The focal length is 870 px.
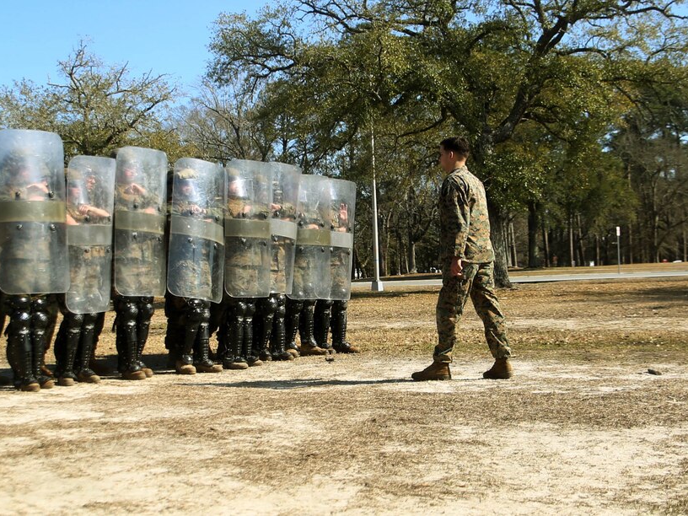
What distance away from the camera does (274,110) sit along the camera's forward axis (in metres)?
27.3

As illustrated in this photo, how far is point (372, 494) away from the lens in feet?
14.1

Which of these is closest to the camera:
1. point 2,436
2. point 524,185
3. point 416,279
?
point 2,436

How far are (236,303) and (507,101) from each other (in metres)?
19.4

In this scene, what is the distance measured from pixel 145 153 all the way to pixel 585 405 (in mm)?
5262

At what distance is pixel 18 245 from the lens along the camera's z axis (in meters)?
8.22

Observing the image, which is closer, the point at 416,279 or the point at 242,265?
the point at 242,265

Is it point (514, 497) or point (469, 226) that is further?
point (469, 226)

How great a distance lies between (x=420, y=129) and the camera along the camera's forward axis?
28.3 m

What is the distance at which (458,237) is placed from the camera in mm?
8107

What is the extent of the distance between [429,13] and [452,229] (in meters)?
20.0

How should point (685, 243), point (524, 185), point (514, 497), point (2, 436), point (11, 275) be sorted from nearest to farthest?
1. point (514, 497)
2. point (2, 436)
3. point (11, 275)
4. point (524, 185)
5. point (685, 243)

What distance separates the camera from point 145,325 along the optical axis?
9.27 m

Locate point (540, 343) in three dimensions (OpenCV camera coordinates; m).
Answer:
(2.77, 1.20, 12.28)

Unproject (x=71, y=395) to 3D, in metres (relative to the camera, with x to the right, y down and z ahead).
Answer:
(-2.51, 1.27, 7.98)

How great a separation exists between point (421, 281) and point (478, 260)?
35.0 metres

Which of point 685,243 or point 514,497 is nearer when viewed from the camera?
point 514,497

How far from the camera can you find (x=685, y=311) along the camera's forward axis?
57.2 feet

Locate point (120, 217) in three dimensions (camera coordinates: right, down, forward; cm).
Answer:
(-233, -42, 908)

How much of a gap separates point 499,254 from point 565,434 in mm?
23577

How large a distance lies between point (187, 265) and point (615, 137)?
65881 millimetres

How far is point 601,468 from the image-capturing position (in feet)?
15.5

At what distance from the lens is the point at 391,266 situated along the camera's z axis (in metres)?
76.7
